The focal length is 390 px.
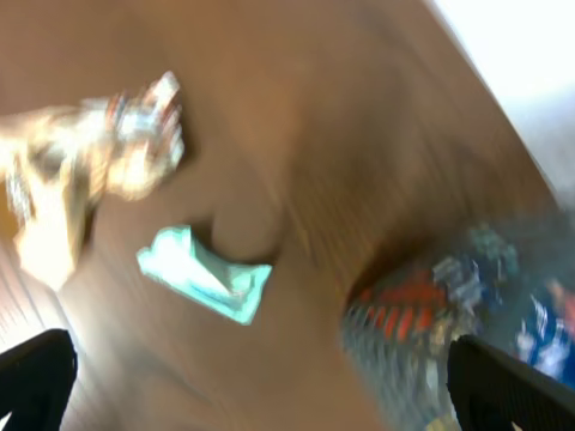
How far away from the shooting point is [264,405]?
1.355ft

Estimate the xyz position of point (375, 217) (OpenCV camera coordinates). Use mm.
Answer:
(106, 2, 483)

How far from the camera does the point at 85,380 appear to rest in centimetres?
36.4

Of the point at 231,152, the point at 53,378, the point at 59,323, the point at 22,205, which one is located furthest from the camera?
the point at 231,152

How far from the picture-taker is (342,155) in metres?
0.479

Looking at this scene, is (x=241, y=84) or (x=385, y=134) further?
(x=385, y=134)

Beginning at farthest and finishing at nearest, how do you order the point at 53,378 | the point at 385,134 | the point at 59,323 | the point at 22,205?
the point at 385,134 > the point at 59,323 > the point at 22,205 > the point at 53,378

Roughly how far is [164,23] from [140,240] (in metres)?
0.248

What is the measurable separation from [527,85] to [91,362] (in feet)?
1.988

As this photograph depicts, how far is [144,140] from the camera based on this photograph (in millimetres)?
360

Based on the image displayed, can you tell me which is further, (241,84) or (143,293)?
(241,84)

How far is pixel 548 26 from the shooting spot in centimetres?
46.1

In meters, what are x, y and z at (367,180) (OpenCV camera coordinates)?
(0.097, -0.043, 0.485)

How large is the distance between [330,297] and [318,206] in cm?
10.6

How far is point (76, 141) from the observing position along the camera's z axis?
36.2 centimetres

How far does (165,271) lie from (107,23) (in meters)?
0.282

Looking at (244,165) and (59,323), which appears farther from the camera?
(244,165)

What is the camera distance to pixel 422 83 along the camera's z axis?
0.529 m

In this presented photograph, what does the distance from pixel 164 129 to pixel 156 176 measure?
0.049 metres

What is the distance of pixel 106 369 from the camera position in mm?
370

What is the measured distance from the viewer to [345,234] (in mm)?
468

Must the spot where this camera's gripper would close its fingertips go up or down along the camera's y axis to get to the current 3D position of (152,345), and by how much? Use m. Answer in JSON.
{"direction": "down", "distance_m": 0.098}

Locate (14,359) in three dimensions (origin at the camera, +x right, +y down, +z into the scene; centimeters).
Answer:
(-5.3, 2.8, 7.2)

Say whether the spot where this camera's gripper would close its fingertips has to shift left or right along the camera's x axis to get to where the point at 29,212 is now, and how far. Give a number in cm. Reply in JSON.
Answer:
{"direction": "left", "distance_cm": 22.4}

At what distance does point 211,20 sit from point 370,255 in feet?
1.102

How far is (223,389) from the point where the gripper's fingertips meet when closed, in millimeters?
347

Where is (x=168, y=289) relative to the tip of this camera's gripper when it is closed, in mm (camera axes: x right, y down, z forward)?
(-117, 43, 303)
